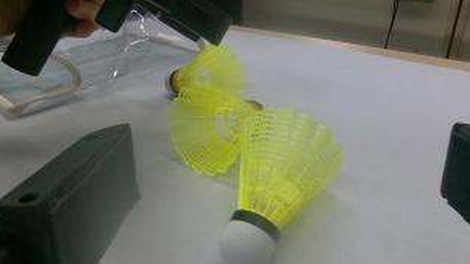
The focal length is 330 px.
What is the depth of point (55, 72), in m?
0.410
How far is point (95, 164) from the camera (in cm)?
6.7
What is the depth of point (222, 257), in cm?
15.7
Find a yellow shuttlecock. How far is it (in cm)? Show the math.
Location: (292, 156)
Opposite edges: (270, 259), (298, 114)
Apparent span = √((298 − 270)² + (259 − 114)²) = 148 px
Actual span ≈ 7.5 cm
Depth = focal length × actual span ÷ apparent span = 330 × 7.5 ÷ 148 = 16.7 cm
